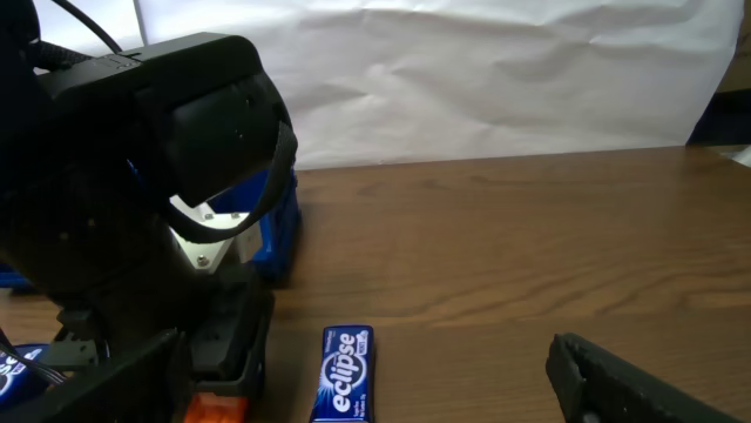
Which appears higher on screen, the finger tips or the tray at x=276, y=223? The tray at x=276, y=223.
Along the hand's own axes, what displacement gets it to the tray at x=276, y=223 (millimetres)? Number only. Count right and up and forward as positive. [-97, -107, 243]
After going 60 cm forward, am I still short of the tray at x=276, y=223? No.
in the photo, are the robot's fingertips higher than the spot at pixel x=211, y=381 Yes.
